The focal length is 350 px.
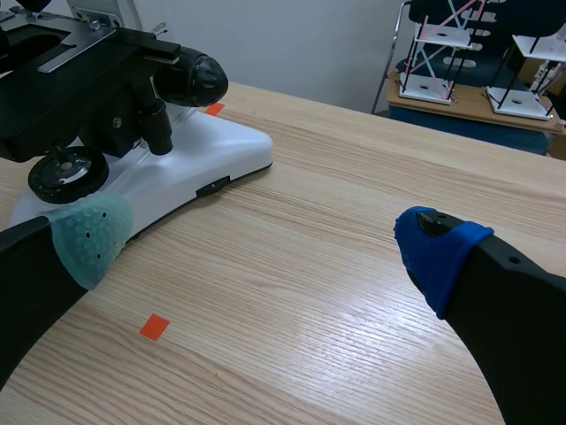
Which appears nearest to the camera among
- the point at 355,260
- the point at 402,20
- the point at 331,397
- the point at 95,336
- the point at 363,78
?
the point at 331,397

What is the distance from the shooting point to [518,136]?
1.040m

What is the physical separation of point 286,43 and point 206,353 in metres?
1.240

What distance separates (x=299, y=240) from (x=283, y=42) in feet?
3.677

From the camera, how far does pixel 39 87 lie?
0.697 ft

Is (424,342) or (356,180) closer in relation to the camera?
(424,342)

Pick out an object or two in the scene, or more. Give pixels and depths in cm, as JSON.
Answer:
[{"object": "stage knob", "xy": [159, 126], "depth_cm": 30.1}]

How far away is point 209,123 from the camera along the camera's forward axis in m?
0.405

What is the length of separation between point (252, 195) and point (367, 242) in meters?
0.143

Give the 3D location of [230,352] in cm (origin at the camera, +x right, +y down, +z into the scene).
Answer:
(-5.0, 12.1, 29.3)

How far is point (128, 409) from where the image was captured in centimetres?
26.3

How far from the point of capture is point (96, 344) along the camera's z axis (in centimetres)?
29.4

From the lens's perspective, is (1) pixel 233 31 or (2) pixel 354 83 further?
(2) pixel 354 83

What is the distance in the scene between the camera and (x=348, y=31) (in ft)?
4.059

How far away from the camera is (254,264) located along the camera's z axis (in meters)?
0.350

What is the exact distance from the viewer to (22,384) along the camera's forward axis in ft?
0.892

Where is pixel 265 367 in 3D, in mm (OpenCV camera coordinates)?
(-19, 130, 287)

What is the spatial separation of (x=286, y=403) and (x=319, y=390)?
0.028m
